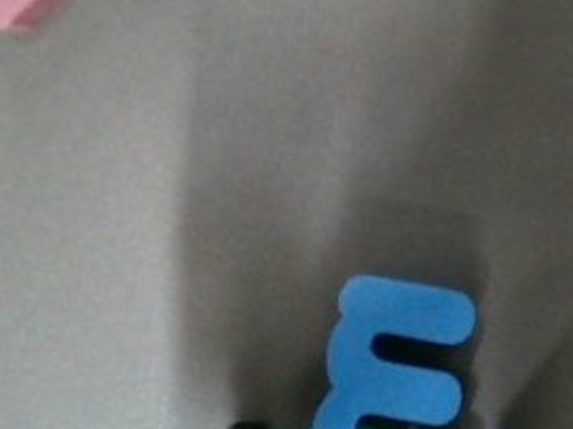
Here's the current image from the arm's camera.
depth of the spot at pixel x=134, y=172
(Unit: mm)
156 millimetres
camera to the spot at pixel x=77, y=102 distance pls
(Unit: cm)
15.6 centimetres
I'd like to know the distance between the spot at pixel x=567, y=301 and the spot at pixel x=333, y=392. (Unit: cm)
4.4 centimetres
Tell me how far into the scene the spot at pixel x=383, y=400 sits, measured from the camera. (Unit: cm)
14.2 centimetres
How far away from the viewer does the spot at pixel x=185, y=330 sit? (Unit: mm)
158 millimetres
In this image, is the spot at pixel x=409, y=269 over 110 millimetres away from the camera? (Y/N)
Y
